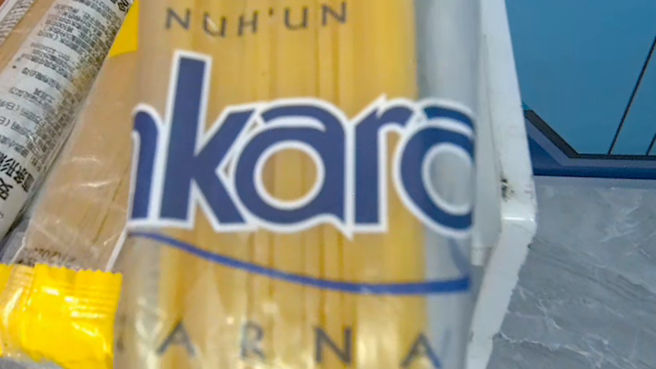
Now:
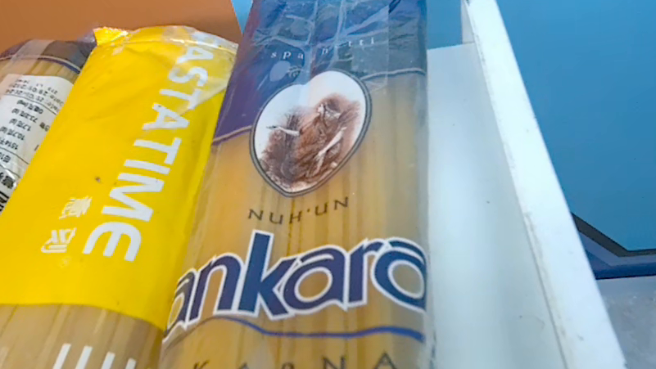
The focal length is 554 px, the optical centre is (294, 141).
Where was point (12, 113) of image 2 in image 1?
out of view
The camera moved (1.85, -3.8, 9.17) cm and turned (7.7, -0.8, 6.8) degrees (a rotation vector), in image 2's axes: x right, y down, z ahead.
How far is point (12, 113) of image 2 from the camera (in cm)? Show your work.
Match in image 1: out of view, so can't triangulate
Depth ≈ 23.0 cm
